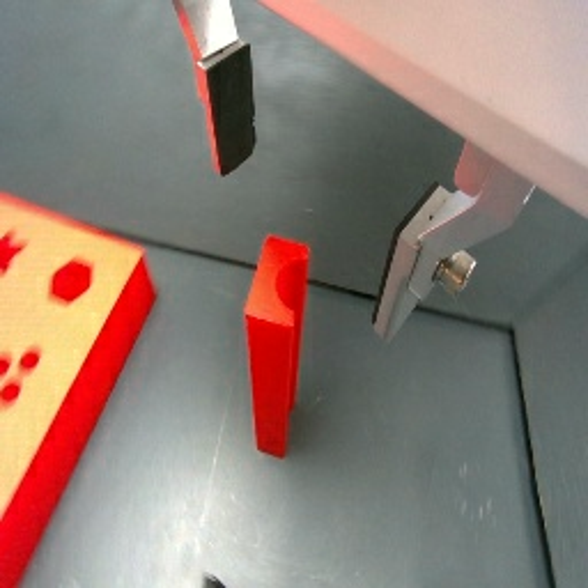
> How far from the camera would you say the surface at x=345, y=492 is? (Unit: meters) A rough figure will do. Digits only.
0.27
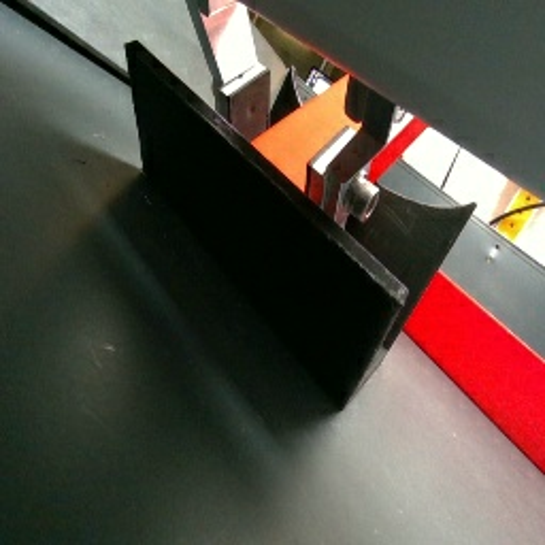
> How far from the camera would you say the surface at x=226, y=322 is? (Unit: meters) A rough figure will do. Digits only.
0.10
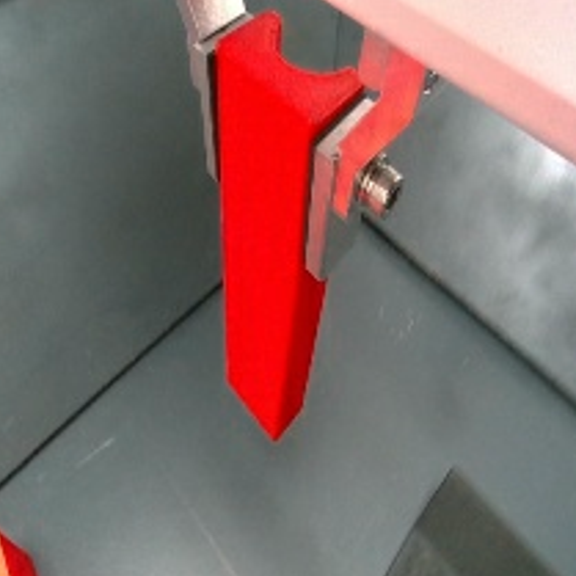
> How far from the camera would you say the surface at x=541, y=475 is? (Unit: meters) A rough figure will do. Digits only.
0.32
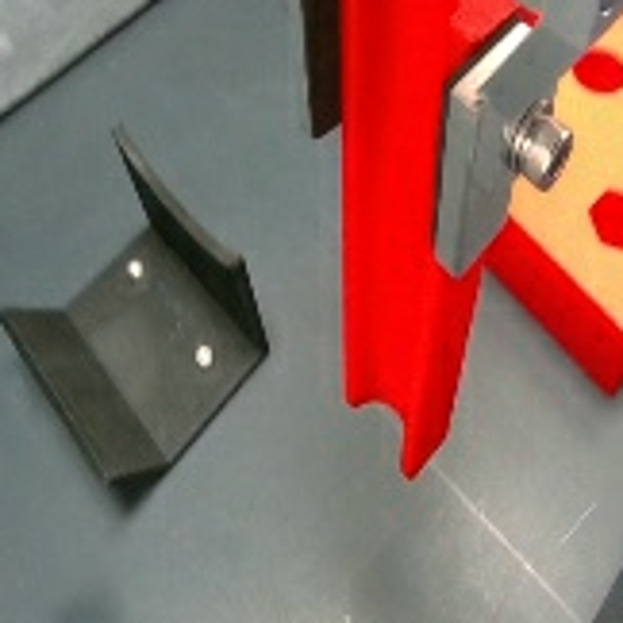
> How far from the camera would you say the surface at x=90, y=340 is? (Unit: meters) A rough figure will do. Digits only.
0.39
